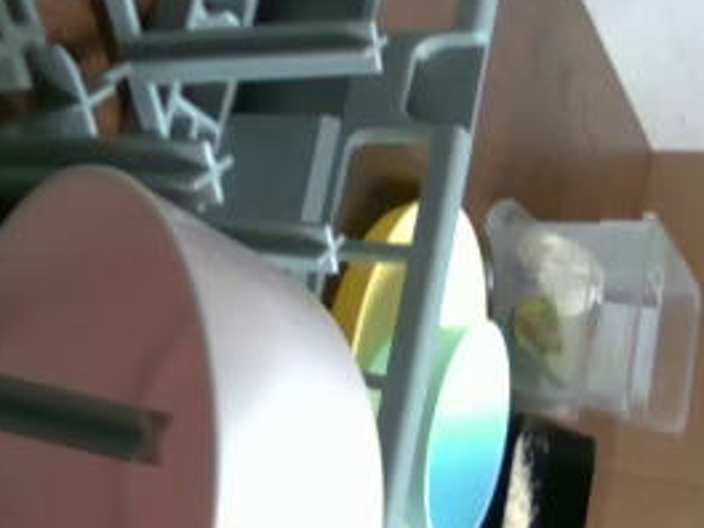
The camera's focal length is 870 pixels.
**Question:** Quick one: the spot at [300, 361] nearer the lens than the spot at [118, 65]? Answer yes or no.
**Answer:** Yes.

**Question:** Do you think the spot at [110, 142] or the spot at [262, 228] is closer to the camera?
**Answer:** The spot at [110, 142].

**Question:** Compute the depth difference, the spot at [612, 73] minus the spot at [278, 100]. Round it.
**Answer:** 0.63 meters.

